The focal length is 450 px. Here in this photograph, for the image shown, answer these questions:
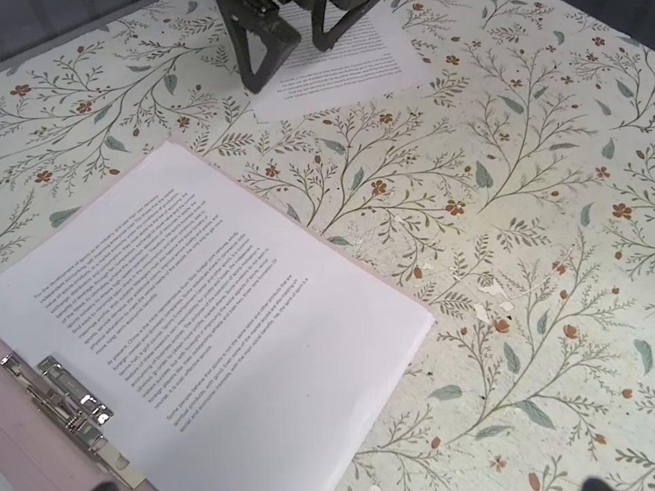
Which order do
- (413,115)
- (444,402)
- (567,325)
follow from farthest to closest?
(413,115), (567,325), (444,402)

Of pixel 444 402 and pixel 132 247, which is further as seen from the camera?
pixel 132 247

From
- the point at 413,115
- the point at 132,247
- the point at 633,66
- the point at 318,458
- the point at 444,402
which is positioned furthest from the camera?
the point at 633,66

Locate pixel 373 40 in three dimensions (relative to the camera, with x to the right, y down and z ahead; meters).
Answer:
(0.059, -0.236, 0.558)

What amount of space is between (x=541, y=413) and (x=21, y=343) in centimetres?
39.4

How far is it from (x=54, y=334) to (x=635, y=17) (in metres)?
0.778

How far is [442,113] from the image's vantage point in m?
0.493

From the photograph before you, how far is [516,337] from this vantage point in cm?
36.4

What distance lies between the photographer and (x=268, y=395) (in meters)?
0.338

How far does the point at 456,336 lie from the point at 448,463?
0.091 metres

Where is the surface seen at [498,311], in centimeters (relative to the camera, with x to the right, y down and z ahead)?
(14.5, 5.2, 37.6)

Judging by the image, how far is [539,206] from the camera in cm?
43.1

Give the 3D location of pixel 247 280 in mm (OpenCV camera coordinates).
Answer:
(-65, 28, 386)

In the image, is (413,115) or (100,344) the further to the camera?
(413,115)

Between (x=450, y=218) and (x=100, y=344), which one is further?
(x=450, y=218)

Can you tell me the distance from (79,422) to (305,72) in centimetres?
39.1

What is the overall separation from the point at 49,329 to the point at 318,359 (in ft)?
0.681

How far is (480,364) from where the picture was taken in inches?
13.88

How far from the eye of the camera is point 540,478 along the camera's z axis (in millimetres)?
311

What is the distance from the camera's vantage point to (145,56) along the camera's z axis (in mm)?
537

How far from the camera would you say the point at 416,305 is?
0.373 metres

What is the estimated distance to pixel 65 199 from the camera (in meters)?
0.433

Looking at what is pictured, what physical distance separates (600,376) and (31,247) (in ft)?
1.586
